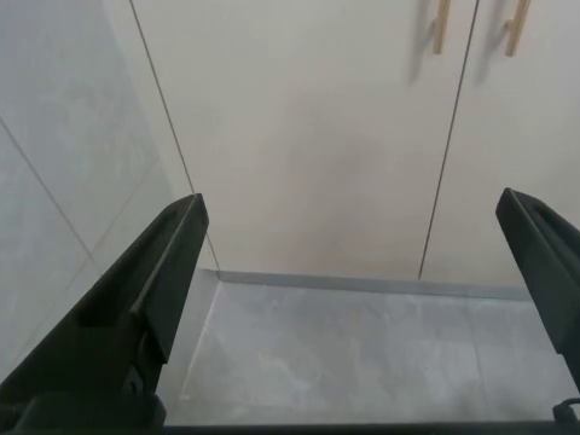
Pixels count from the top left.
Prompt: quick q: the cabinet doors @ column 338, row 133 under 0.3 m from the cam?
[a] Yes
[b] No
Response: b

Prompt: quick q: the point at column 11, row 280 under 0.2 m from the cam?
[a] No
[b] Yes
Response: a

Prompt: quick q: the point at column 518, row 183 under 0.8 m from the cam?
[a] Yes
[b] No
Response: a

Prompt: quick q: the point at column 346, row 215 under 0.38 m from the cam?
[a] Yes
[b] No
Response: b

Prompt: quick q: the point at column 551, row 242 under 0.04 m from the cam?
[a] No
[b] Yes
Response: a

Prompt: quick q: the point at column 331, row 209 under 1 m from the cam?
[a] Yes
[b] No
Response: a

